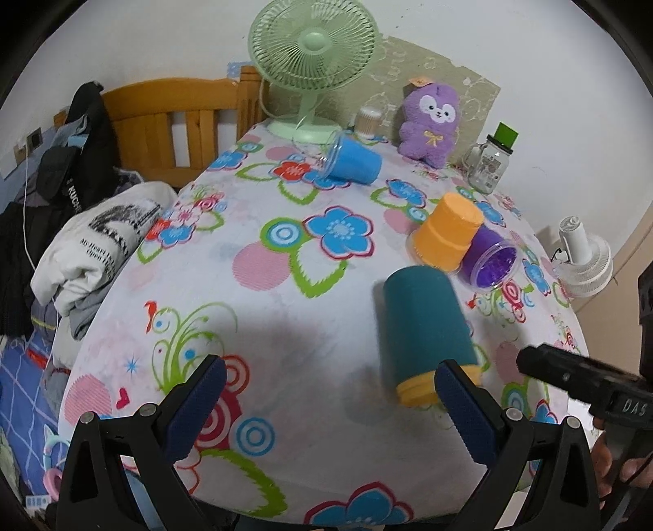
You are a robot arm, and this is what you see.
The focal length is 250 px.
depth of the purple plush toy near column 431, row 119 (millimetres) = 436
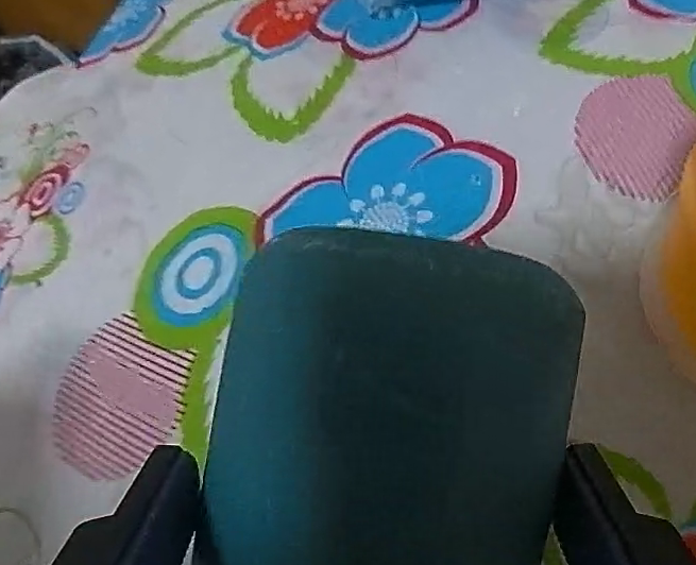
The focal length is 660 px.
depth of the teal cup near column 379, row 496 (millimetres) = 90
